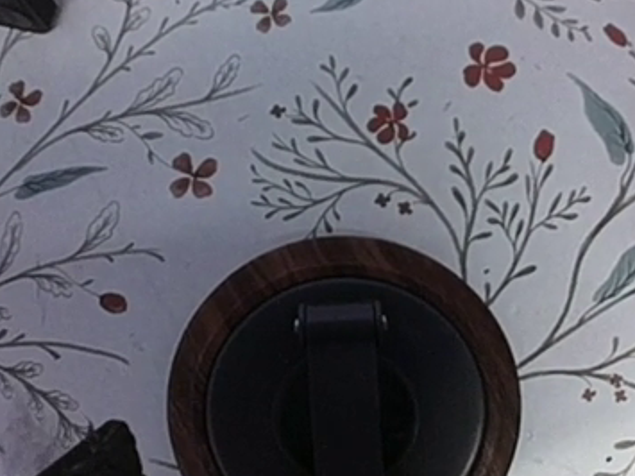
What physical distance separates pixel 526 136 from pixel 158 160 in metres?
0.107

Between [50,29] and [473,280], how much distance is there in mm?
150

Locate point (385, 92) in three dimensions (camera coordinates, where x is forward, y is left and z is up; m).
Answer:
(0.172, -0.019, 0.042)

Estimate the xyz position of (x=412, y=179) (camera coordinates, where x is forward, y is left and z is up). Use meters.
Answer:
(0.169, -0.027, 0.016)

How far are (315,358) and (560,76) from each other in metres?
0.113

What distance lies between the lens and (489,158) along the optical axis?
170 mm

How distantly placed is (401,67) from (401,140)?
0.075ft

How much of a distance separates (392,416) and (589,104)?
110 mm

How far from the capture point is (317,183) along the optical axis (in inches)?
6.65

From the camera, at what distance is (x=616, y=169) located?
169mm

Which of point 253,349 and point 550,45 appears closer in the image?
point 253,349

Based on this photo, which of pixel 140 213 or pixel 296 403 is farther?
pixel 140 213

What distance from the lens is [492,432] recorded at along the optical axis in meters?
0.151

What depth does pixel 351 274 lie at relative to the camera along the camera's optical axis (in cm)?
15.7

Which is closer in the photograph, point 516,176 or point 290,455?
point 290,455

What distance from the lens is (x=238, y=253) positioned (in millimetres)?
166

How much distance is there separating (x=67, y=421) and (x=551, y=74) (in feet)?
0.580

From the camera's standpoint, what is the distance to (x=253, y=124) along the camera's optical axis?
17.1cm

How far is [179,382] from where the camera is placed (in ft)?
0.507

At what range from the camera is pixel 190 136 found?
17.1cm

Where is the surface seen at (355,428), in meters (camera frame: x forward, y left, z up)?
(0.136, -0.008, -0.044)
